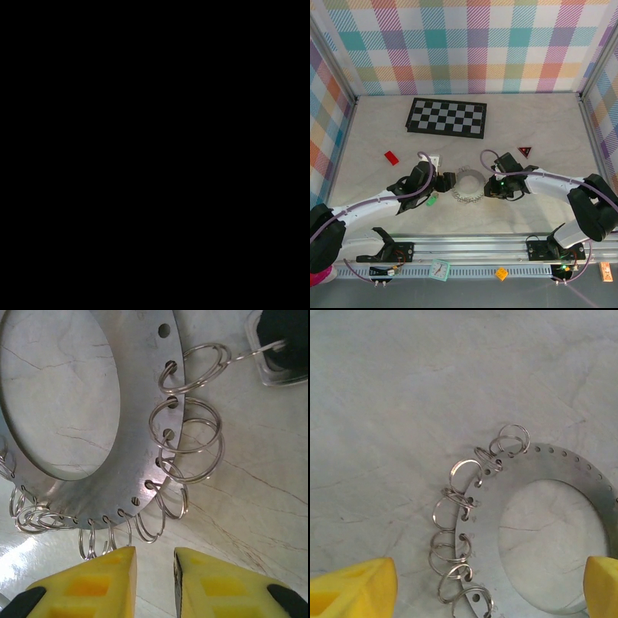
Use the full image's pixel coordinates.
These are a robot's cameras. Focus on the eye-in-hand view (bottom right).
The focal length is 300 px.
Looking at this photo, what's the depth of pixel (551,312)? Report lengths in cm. about 27.7 centimeters
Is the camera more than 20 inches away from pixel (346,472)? no
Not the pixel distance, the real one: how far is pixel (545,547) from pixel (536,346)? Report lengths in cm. about 16.9 centimeters
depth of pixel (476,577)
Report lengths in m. about 0.174 meters
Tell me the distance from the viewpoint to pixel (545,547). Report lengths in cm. about 19.3 centimeters
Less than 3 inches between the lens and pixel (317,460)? no
